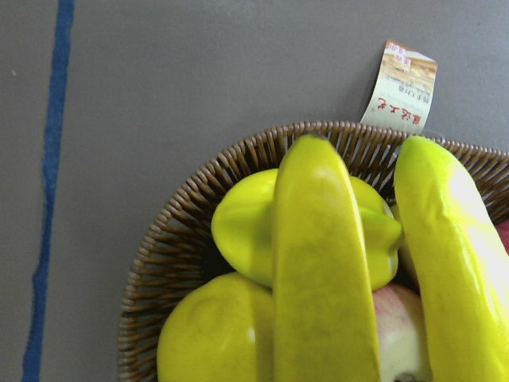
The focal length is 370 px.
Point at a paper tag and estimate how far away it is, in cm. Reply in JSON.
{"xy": [400, 103], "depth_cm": 25.1}
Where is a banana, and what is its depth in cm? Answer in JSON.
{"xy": [326, 340], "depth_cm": 12.8}
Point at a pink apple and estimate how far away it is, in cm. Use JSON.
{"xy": [398, 306], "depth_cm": 17.9}
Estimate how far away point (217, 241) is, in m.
0.183
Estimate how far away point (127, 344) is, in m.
0.184
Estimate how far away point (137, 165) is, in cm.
23.3
